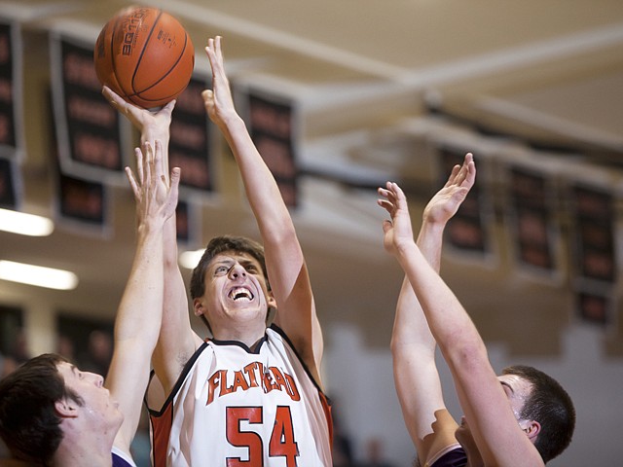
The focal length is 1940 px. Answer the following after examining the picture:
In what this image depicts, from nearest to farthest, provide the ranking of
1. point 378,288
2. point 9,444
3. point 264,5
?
1. point 9,444
2. point 264,5
3. point 378,288

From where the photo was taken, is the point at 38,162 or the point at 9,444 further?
the point at 38,162

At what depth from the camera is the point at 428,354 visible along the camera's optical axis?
6569 millimetres

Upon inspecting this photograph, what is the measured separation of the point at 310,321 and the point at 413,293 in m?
0.49

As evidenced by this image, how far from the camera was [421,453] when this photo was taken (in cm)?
627

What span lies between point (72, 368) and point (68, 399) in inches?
9.0

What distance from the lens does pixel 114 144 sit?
1279 cm

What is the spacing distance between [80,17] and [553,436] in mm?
7757

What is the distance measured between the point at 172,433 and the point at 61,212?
7.49 m

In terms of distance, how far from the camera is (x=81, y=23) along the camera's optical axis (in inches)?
511

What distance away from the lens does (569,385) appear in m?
23.9

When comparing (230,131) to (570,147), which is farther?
(570,147)

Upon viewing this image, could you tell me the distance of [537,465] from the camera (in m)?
5.25

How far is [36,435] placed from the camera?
5069mm

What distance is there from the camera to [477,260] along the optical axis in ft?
53.9

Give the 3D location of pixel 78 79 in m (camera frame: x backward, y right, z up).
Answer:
(-12.61, -1.52, 1.00)

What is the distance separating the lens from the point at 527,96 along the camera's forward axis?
15.7m

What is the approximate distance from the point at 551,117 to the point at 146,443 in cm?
445

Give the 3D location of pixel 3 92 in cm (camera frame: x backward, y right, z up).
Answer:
(-1185, -189, 86)

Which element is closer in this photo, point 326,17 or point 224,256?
point 224,256

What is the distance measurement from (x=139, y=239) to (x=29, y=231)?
38.7 ft

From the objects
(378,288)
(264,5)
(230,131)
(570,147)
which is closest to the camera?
(230,131)

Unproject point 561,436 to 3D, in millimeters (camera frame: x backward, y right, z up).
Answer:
(-5667, 730, -594)
